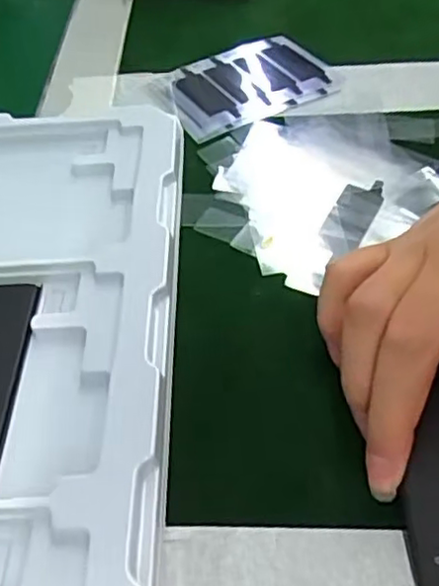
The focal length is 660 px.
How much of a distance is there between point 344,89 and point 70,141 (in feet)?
0.517

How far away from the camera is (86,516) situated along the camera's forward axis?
198mm

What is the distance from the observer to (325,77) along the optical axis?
1.248ft

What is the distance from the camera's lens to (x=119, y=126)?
13.02 inches

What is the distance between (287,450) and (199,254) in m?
0.098

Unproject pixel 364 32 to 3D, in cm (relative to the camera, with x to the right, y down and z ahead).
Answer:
(9.4, -16.9, 41.7)

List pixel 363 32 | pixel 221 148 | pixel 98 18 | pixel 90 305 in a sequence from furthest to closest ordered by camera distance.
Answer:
pixel 98 18 → pixel 363 32 → pixel 221 148 → pixel 90 305

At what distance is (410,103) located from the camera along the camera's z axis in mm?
363

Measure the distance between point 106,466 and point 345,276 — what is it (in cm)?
10.7

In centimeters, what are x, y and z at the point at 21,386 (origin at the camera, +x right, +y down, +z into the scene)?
(-7.1, 3.3, 23.9)

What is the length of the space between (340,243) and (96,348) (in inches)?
4.61

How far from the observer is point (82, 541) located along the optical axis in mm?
193

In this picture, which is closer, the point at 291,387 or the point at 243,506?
the point at 243,506

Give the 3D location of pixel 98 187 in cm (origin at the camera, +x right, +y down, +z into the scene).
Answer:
(-5.8, -5.1, 31.5)

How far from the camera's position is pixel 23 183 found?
32.1 cm

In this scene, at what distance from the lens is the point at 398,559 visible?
0.207m

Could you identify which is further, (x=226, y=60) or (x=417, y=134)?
(x=226, y=60)

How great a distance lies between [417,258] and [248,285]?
8.1 cm

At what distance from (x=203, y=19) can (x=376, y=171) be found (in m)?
0.217

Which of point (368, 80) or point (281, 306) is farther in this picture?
point (368, 80)

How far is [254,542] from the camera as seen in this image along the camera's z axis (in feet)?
0.697

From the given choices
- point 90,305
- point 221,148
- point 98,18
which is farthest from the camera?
point 98,18

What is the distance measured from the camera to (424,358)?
20.4 cm
